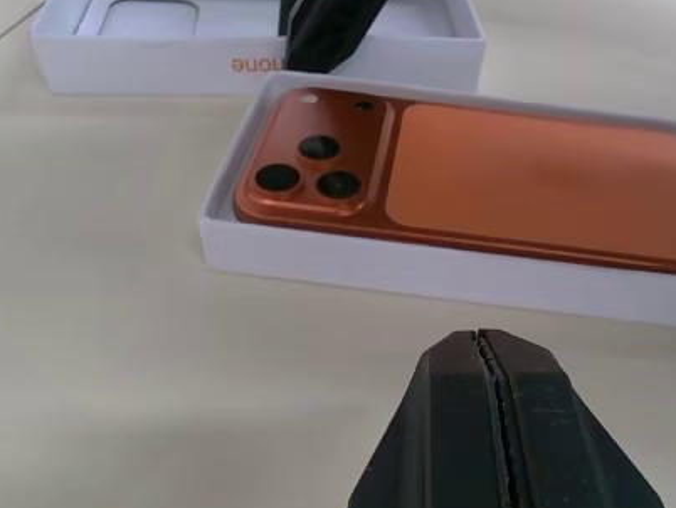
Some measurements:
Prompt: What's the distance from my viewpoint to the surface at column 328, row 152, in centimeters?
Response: about 20.6 centimeters

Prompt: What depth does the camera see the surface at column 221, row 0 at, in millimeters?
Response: about 308 millimeters

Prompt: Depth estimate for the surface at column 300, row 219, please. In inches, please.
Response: about 7.2 inches

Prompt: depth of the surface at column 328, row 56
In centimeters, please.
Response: about 24.7 centimeters

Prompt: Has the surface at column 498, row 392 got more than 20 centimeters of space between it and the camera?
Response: no

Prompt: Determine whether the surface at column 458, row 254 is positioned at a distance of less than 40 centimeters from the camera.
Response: yes

